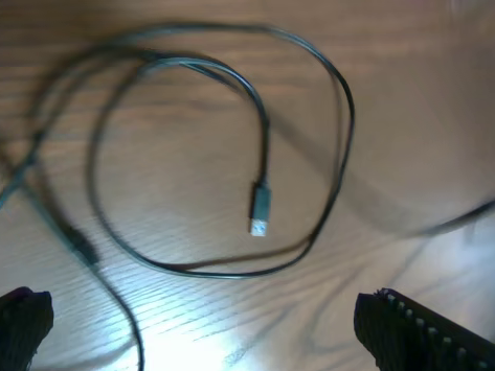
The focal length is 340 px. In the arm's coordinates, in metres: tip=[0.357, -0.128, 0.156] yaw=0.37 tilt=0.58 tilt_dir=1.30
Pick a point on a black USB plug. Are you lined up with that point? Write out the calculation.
Black USB plug: pixel (261, 204)
Spot straight below the gripper: (121, 233)
Error right in the image ~ 0.113 m
Error up in the image ~ 0.021 m
Image right, in the arm's axes = (cos(yaw), sin(yaw)) = (cos(0.37), sin(0.37)) = (0.932, 0.362)
Image up, in the arm's axes = (-sin(yaw), cos(yaw)) = (-0.362, 0.932)
Move = error right * image right + error up * image up = 0.113 * (0.932, 0.362) + 0.021 * (-0.362, 0.932) = (0.098, 0.060) m
Goal = tip + move = (0.357, -0.128) + (0.098, 0.060) = (0.455, -0.068) m
Length of the move = sqrt(0.098**2 + 0.060**2) = 0.115 m
Lined up (within 0.02 m)? 0.115 >= 0.02, so no
